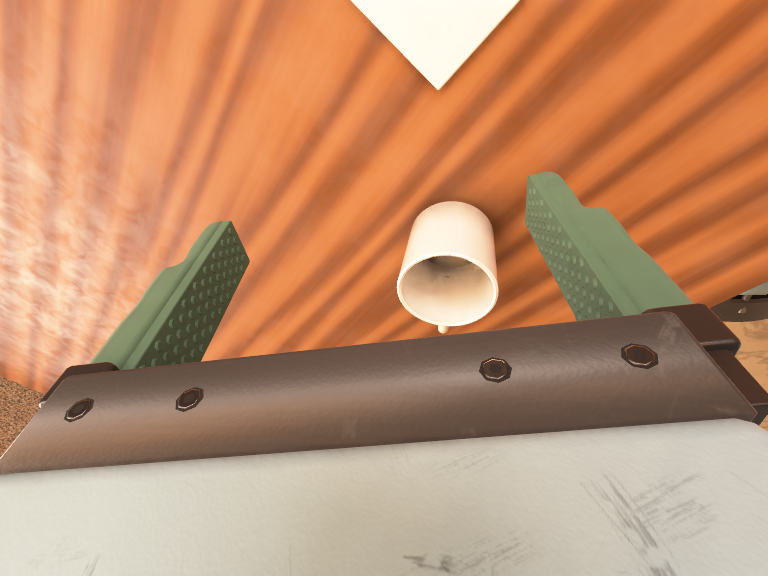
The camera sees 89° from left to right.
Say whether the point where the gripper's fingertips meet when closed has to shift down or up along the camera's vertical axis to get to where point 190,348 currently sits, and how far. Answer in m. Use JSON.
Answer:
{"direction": "down", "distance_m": 0.044}

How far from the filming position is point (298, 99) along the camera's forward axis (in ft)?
1.14

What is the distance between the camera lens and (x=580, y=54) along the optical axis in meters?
0.29

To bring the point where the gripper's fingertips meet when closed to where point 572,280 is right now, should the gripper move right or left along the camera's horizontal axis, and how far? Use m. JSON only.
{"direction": "right", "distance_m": 0.054}

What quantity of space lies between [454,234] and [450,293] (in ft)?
0.28

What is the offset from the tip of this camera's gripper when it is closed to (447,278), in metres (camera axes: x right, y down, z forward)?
(0.072, 0.015, 0.273)

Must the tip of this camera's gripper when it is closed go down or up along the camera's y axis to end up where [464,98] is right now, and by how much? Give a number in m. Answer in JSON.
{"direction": "up", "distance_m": 0.131}

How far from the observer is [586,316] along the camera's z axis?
100 millimetres

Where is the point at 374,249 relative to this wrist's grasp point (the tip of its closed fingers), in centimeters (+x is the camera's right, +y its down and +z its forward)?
(-0.8, -1.8, 29.6)

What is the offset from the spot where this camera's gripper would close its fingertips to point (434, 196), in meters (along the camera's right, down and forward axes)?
(0.053, -0.065, 0.238)

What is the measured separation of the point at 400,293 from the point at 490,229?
11.0 centimetres

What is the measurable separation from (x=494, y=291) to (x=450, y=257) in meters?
0.10

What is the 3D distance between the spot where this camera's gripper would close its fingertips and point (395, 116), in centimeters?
23.0

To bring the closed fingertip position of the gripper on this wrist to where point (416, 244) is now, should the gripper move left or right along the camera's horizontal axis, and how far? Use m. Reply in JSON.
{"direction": "right", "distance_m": 0.032}

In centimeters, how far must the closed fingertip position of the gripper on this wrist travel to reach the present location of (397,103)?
22.8

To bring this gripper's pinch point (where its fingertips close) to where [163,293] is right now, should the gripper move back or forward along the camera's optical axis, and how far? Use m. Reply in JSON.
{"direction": "back", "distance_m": 0.034}

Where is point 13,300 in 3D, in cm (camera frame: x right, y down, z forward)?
(-62.5, 2.1, 65.8)

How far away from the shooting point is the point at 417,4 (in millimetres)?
282

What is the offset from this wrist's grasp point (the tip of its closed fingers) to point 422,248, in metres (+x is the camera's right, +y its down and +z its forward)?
(0.036, -0.008, 0.187)

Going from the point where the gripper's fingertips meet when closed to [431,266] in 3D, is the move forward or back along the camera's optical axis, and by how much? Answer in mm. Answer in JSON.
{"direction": "forward", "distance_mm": 282}
